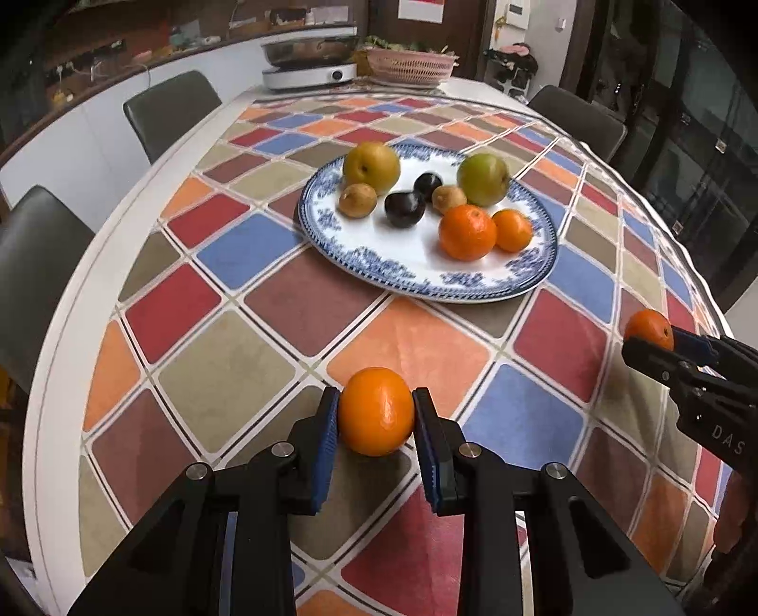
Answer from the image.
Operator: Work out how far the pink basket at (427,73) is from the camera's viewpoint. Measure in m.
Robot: That's 0.502 meters.
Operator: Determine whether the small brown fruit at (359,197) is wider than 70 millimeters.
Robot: No.
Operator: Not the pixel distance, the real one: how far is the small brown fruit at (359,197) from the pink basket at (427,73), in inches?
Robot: Somewhere around 23.7 inches.
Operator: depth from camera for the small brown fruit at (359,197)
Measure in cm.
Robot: Maybe 20.2 centimeters.
